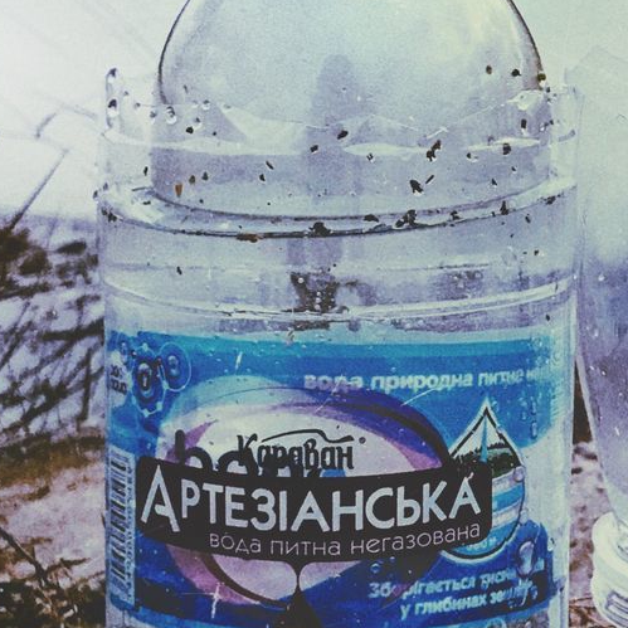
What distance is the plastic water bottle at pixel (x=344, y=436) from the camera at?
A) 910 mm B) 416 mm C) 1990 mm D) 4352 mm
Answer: B
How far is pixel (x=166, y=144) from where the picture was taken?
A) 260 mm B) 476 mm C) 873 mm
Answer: B
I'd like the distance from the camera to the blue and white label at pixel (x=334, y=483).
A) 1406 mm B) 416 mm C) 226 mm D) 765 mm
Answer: B
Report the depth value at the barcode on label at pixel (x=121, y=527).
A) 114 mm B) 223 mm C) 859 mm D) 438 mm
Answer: D
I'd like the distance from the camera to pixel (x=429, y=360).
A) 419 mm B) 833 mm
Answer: A
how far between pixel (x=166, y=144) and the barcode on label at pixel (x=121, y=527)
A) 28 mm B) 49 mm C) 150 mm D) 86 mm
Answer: D
